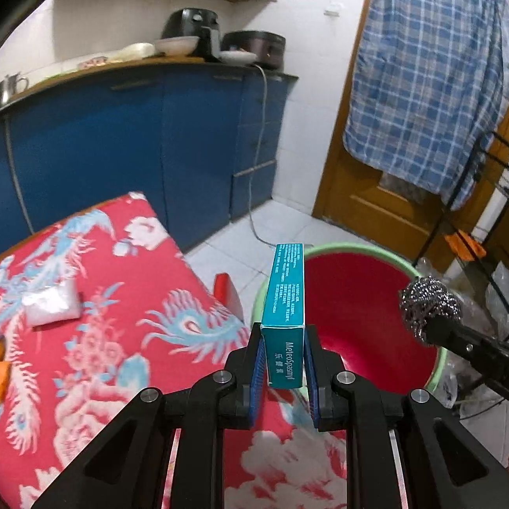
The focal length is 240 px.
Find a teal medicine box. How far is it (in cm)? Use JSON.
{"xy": [285, 309], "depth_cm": 10.2}
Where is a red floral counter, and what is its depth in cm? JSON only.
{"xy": [96, 337], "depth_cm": 15.5}
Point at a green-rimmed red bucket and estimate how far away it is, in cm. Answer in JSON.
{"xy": [374, 333], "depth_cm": 40.4}
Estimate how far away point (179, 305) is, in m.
0.198
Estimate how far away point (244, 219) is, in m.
1.275
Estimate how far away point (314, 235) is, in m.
1.288
